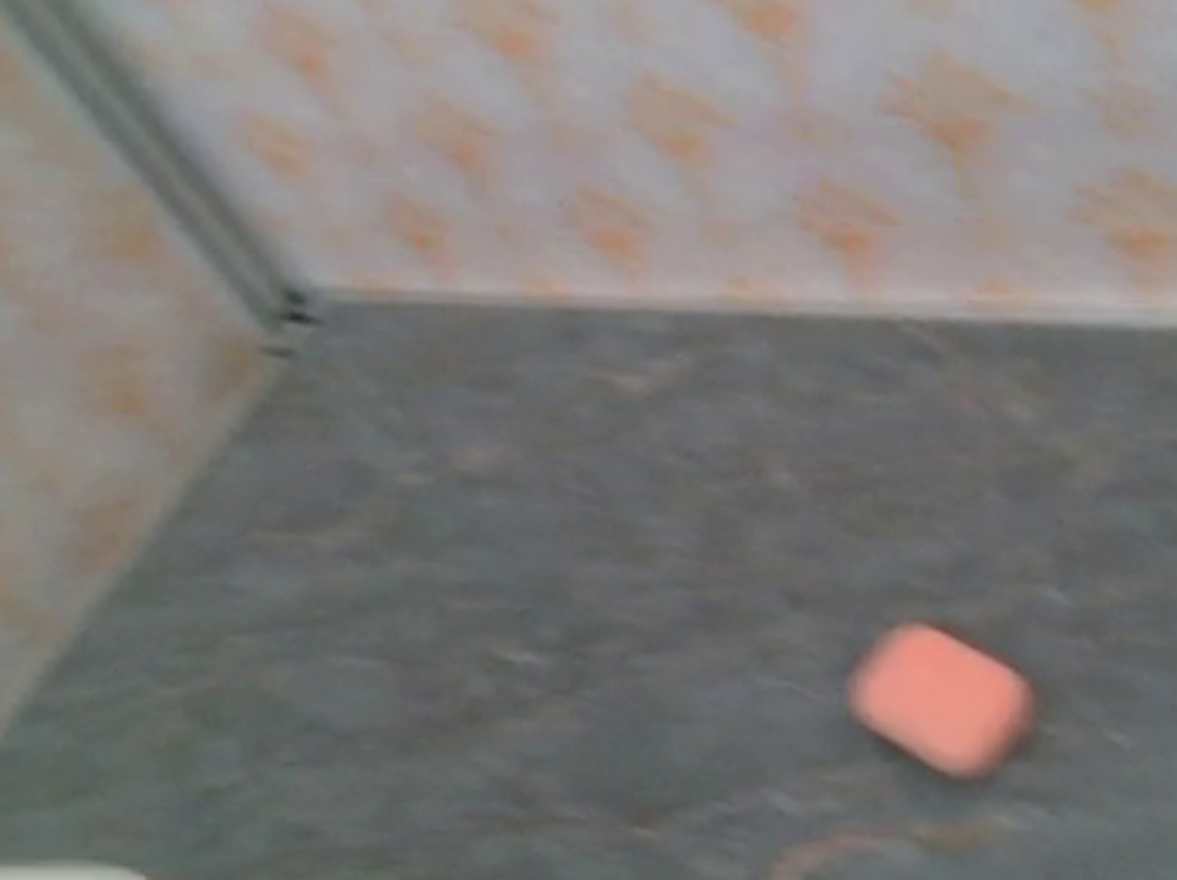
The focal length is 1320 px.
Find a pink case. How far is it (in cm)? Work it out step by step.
Pixel: (942, 696)
Opposite edges: (864, 657), (1017, 743)
Size in pixels = sqrt((1017 - 864)^2 + (743 - 657)^2) = 176 px
Real size: about 6.4 cm
Depth = focal length * real size / size in pixels = 1320 * 6.4 / 176 = 48.0 cm
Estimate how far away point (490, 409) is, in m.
0.703
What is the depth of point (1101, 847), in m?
0.435
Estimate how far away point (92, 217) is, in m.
0.783
